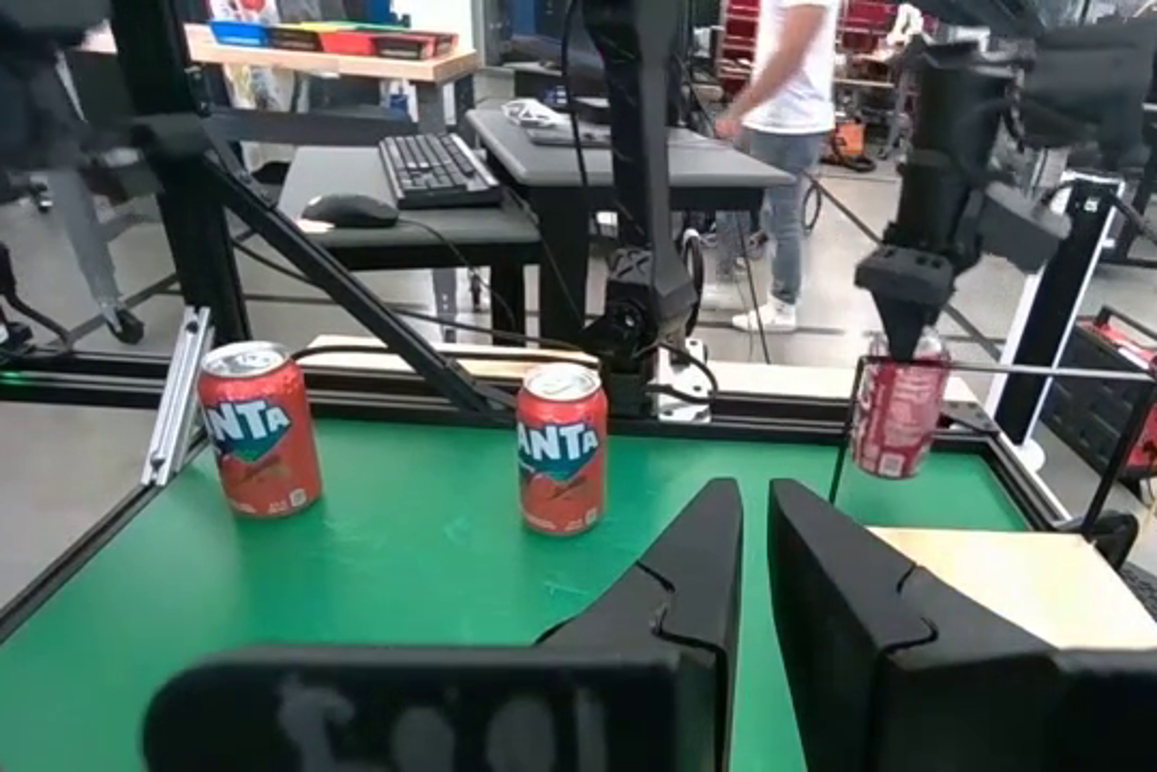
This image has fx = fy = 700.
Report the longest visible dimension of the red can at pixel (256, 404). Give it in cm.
12.9
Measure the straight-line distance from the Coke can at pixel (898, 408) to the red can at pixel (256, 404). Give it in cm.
47.4
